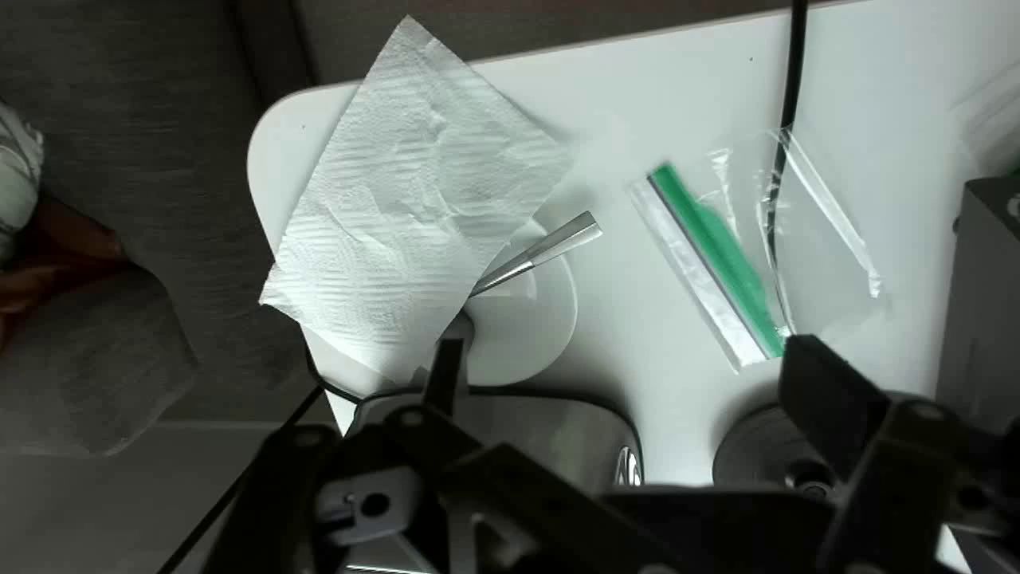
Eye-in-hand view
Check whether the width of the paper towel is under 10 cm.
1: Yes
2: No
2

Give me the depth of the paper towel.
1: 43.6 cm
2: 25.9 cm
1

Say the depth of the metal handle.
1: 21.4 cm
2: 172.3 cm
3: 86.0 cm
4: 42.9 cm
4

